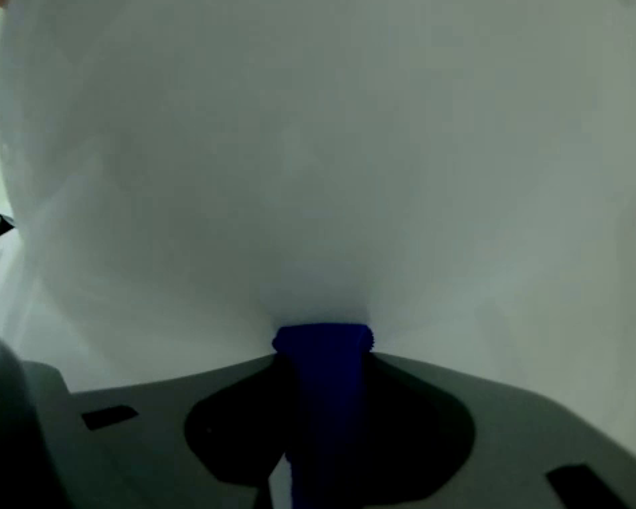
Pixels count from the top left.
> If I'm looking through this camera, how far away is the surface at <281, 165>? No need to be exact.
74 mm
> Tell me the distance from the camera to the surface at <265, 143>. No need to be exact.
72 mm
> how far away is the surface at <315, 145> from the surface at <218, 252>
No need to be exact.
61 mm
> What's the depth of the surface at <218, 252> in this frame? No need to be exact.
86 mm
> Guess how far the surface at <323, 123> is from the lens. No need to be exact.
69 mm
> distance camera the surface at <315, 145>
No need to be exact.
71 mm
